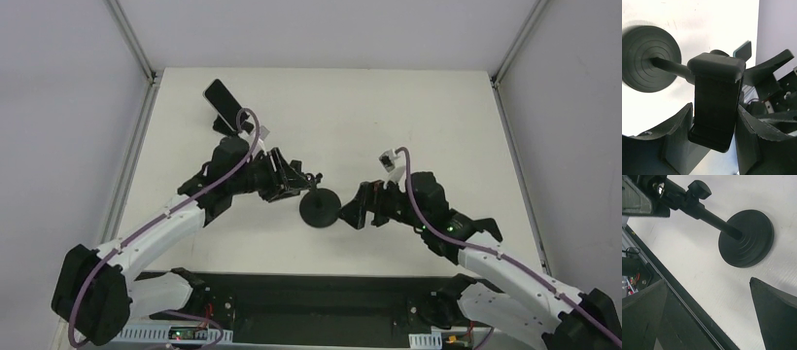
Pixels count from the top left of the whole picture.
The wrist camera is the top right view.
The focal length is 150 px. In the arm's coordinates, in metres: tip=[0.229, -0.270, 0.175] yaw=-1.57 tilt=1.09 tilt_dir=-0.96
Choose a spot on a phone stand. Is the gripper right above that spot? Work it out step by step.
Phone stand: at (647, 58)
Going straight down, the gripper lands at: (632, 81)
Gap right in the picture: about 0.032 m
Gap up in the picture: about 0.032 m
Picture right, in the arm's axes = (cos(yaw), sin(yaw)) = (cos(-1.57), sin(-1.57)) = (0.001, -1.000)
Picture up, in the arm's axes = (-sin(yaw), cos(yaw)) = (1.000, 0.001)
Move = gap right * picture right + gap up * picture up = 0.032 * (0.001, -1.000) + 0.032 * (1.000, 0.001) = (0.032, -0.032) m
Goal = tip + move = (0.229, -0.270) + (0.032, -0.032) = (0.261, -0.302) m
Distance to move = sqrt(0.032^2 + (-0.032)^2) = 0.045 m
Lined up (within 0.02 m)? 0.045 >= 0.02, so no
